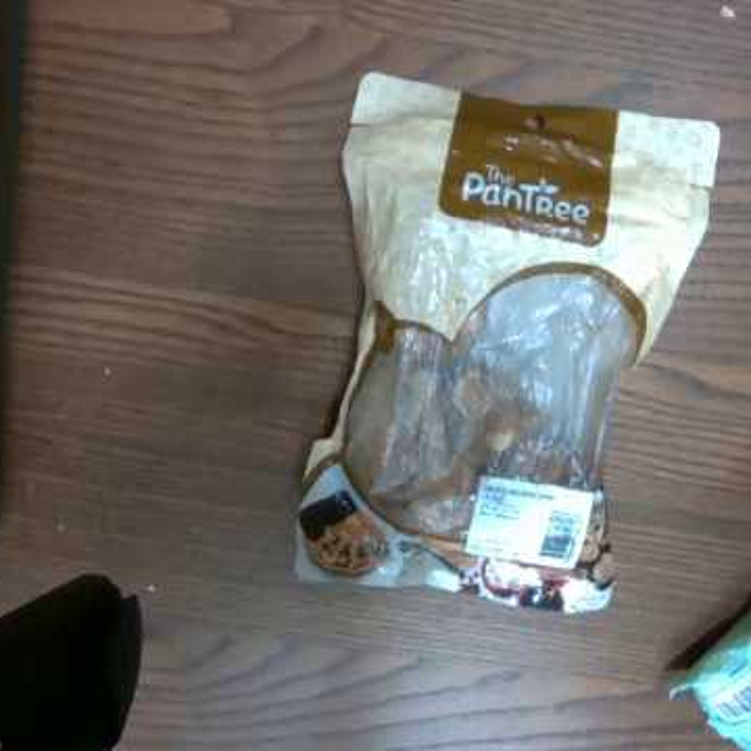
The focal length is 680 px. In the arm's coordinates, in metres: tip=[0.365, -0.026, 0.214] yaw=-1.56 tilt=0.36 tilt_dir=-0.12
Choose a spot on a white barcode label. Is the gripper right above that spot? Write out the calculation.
White barcode label: pixel (747, 695)
Where the gripper would land: (435, 412)
Offset right in the image: about 0.150 m
Offset up in the image: about -0.139 m
Image right, in the arm's axes = (cos(yaw), sin(yaw)) = (cos(-1.56), sin(-1.56)) = (0.011, -1.000)
Image up, in the arm's axes = (-sin(yaw), cos(yaw)) = (1.000, 0.011)
Move = offset right * image right + offset up * image up = 0.150 * (0.011, -1.000) + (-0.139) * (1.000, 0.011) = (-0.137, -0.152) m
Goal = tip + move = (0.365, -0.026) + (-0.137, -0.152) = (0.228, -0.178) m
Distance to move = sqrt((-0.137)^2 + (-0.152)^2) = 0.205 m
Lined up (within 0.02 m)? 0.205 >= 0.02, so no
